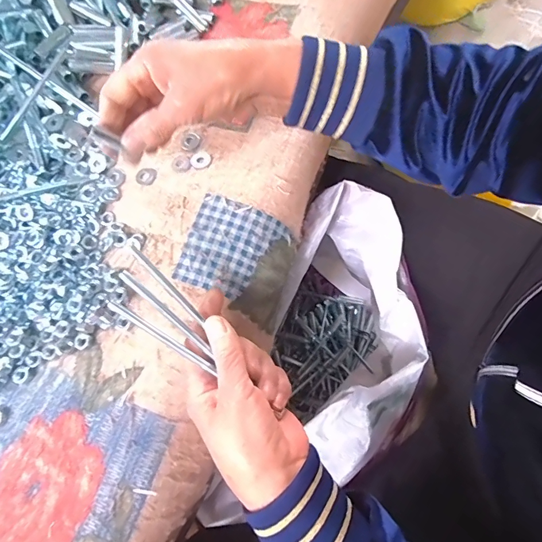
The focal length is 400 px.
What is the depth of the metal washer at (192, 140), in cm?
38.7
